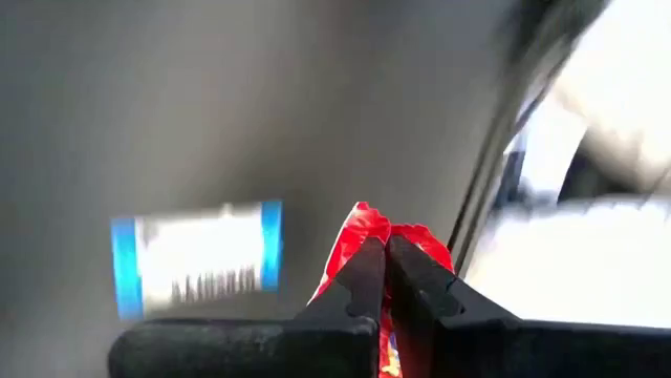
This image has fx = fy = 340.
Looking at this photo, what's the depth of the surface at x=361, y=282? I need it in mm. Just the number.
71
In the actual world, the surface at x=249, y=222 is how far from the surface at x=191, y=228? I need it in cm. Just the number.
3.3
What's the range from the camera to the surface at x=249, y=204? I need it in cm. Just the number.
20.8
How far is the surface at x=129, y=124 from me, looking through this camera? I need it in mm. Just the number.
185
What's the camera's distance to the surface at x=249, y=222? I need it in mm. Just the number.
209
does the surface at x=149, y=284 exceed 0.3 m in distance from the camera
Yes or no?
no
